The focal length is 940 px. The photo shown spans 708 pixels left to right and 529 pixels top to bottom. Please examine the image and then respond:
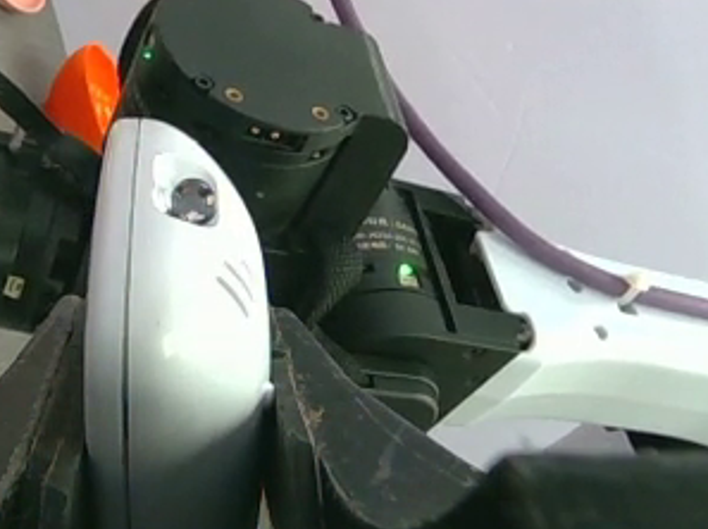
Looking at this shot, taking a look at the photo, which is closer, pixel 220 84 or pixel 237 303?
pixel 237 303

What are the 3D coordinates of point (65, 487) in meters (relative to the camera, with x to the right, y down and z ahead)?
(-0.026, 0.020, 0.083)

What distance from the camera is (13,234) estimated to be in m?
0.244

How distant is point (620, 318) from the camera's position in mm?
343

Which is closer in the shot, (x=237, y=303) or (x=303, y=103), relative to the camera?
(x=237, y=303)

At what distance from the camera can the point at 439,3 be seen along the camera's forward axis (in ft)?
2.747

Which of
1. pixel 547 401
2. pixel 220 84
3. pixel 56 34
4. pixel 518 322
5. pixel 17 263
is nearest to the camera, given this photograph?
pixel 220 84

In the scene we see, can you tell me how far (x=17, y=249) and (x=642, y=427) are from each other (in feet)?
0.808

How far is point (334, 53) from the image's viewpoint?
22.9 centimetres

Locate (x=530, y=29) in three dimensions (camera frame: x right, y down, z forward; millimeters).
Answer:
(152, -205, 838)

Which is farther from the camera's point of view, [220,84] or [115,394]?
[220,84]

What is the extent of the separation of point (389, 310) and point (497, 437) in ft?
2.003

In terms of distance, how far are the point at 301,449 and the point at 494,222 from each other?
25.4 cm

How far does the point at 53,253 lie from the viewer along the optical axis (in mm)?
249

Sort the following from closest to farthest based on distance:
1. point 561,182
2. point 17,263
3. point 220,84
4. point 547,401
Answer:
point 220,84
point 17,263
point 547,401
point 561,182

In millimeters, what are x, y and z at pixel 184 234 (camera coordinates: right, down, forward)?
(-17, -3, 94)

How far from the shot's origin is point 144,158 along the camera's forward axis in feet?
0.329

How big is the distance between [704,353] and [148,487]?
1.001ft

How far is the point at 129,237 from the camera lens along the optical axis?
0.301 ft

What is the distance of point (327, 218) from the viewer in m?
0.250

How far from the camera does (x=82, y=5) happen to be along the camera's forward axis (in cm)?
84.2

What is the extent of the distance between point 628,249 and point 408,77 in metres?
0.240

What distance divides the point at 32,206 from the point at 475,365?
143 millimetres
